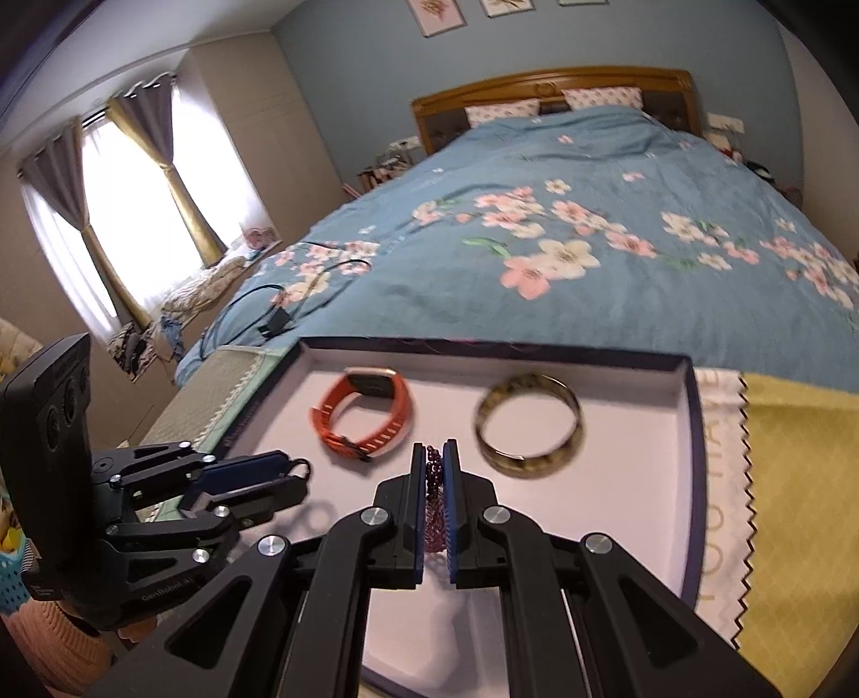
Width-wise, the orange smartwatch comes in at 66mm.
